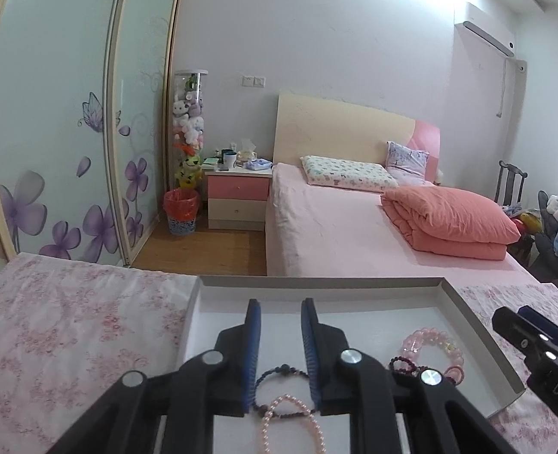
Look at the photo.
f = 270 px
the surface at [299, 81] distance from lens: 184 cm
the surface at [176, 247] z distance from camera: 169 cm
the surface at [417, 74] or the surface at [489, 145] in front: the surface at [417, 74]
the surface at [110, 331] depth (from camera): 22 cm
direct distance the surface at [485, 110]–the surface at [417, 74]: 97 cm
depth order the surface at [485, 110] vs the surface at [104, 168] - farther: the surface at [485, 110]
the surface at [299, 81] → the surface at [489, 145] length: 214 cm
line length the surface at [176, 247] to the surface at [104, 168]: 75 cm
